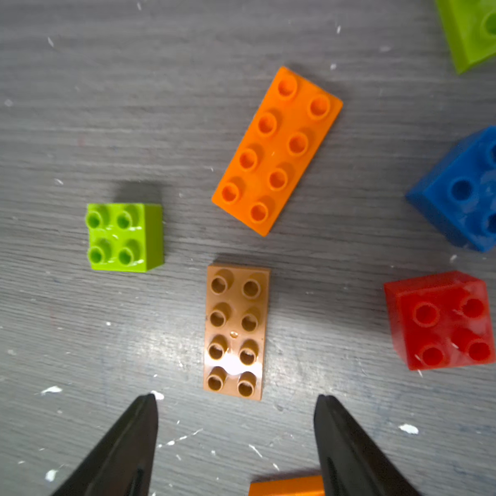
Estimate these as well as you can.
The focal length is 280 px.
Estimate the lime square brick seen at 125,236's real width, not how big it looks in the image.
About 3.6 centimetres across.

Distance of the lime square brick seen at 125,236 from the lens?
I'd say 13.8 centimetres.

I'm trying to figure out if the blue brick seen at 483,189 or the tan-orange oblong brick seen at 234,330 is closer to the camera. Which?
That's the blue brick.

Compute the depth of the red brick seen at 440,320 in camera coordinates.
Estimated at 10.8 centimetres.

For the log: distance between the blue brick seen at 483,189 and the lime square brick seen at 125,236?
~15.2 centimetres

